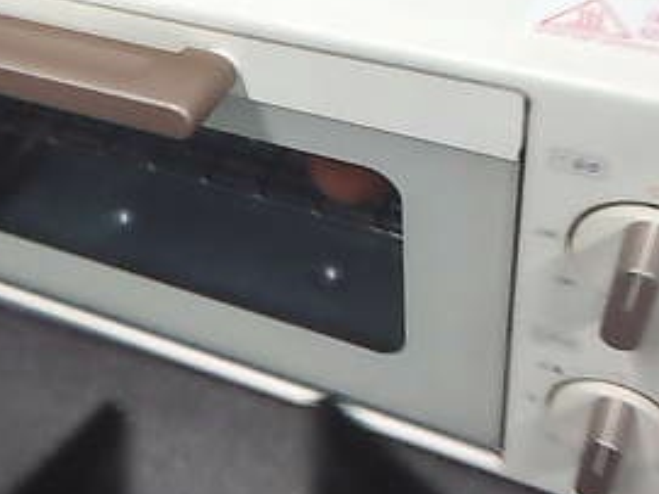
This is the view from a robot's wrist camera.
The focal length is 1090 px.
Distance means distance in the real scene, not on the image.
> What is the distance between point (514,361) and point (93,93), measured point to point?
A straight line from point (514,361) to point (93,93) would be 15.2 centimeters long.
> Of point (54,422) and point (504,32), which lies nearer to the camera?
Depth-wise, of point (54,422) and point (504,32), the nearer is point (504,32).
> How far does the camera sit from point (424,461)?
The camera sees point (424,461) at a depth of 42.9 centimeters.
